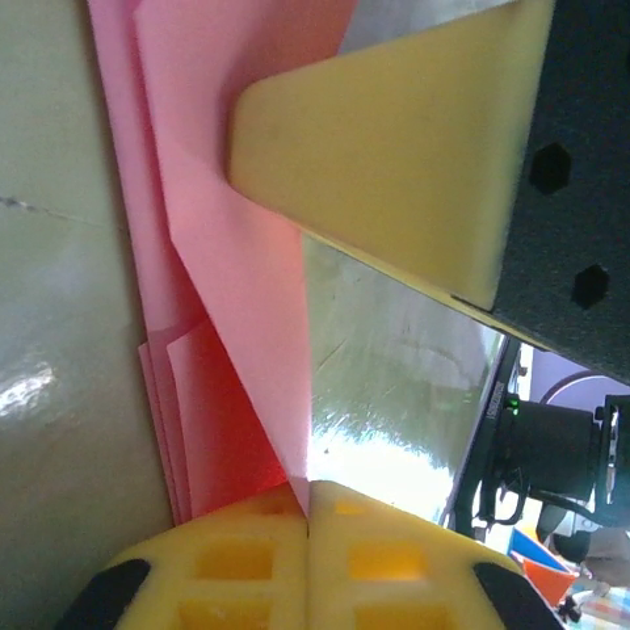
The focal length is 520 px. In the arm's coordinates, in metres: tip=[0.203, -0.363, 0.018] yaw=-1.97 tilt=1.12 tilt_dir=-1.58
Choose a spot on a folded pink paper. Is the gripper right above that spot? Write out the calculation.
Folded pink paper: at (236, 289)
Spot straight below the gripper: (300, 473)
Error right in the picture ≈ -0.015 m
Error up in the picture ≈ 0.036 m
Picture right, in the arm's axes = (cos(yaw), sin(yaw)) = (cos(-1.97), sin(-1.97)) = (-0.389, -0.921)
Picture up, in the arm's axes = (-sin(yaw), cos(yaw)) = (0.921, -0.389)
Move = error right · picture right + error up · picture up = -0.015 · (-0.389, -0.921) + 0.036 · (0.921, -0.389) = (0.039, 0.000) m
New position = tip + move = (0.203, -0.363) + (0.039, 0.000) = (0.242, -0.363) m
Length of the move = √(0.039² + 0.000²) = 0.039 m
Lined up (within 0.02 m)? 0.039 ≥ 0.02, so no
